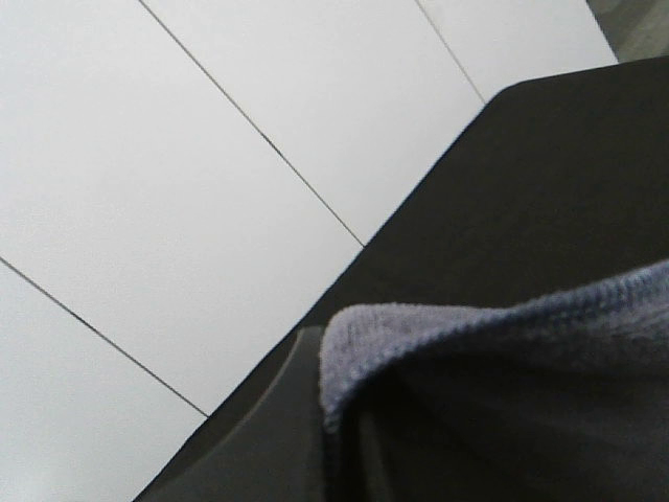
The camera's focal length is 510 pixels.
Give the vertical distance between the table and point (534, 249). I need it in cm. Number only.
0.0

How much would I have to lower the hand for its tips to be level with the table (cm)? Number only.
34.8

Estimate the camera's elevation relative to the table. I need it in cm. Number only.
41.5

